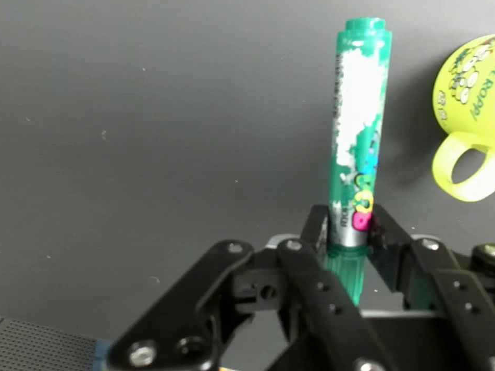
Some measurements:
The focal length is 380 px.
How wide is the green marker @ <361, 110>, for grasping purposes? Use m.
0.017

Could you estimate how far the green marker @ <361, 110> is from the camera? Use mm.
138

